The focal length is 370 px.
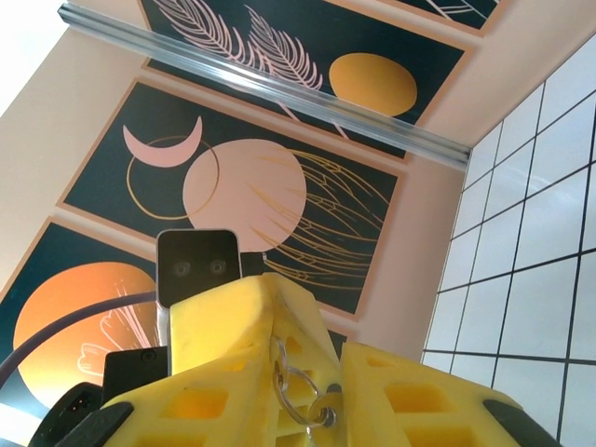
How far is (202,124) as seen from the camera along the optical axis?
785 millimetres

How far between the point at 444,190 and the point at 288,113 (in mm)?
372

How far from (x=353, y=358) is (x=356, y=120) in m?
0.770

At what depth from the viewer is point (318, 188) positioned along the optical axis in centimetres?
76.4

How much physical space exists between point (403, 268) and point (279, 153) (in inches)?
13.63

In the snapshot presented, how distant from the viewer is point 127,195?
0.731 metres

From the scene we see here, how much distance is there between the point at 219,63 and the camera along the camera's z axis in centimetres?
80.5

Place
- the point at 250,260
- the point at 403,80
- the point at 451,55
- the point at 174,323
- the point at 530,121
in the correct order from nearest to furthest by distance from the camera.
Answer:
the point at 174,323, the point at 250,260, the point at 530,121, the point at 451,55, the point at 403,80

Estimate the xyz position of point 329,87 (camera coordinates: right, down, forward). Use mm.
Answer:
(66, -293, 766)

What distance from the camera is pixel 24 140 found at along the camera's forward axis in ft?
2.473

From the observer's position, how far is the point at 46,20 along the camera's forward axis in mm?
843

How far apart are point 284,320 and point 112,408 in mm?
43

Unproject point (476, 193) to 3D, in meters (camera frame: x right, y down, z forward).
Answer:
(0.303, -0.058, 0.621)

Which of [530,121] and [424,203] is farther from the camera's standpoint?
[424,203]

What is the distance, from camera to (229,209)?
0.738 meters

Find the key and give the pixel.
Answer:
(321, 415)

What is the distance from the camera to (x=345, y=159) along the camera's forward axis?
786mm

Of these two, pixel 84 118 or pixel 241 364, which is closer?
pixel 241 364
